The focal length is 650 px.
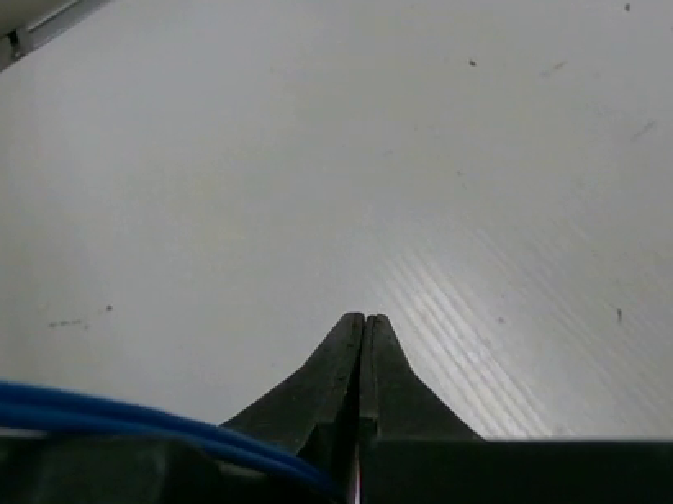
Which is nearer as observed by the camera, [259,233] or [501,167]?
[501,167]

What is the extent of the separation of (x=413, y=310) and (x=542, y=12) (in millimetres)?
201

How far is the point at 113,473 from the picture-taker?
34mm

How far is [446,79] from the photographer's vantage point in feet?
1.220

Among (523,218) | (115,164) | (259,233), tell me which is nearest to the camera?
(523,218)

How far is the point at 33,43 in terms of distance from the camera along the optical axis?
0.566 metres

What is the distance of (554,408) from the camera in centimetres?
26.6

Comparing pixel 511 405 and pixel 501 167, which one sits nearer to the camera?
pixel 511 405

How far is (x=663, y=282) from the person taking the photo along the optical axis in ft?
0.898

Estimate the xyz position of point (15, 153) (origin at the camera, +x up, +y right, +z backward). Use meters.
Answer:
(0.070, -0.227, -0.473)

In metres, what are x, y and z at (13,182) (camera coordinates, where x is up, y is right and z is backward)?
(0.048, -0.221, -0.458)

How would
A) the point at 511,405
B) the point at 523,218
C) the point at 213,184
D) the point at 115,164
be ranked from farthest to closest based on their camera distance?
the point at 115,164
the point at 213,184
the point at 523,218
the point at 511,405

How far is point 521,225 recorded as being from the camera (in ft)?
1.022

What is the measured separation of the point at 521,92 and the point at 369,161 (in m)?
0.093

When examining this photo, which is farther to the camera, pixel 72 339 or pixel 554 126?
pixel 72 339

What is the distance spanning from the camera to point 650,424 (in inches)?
9.82

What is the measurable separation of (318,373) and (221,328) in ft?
0.810

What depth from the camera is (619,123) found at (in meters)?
0.319

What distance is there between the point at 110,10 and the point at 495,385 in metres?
0.429

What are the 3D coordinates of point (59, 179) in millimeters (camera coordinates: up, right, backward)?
(49, -184, -444)

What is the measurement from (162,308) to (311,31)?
0.207 meters

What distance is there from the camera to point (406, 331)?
30.5 centimetres

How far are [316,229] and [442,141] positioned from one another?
8.5 centimetres
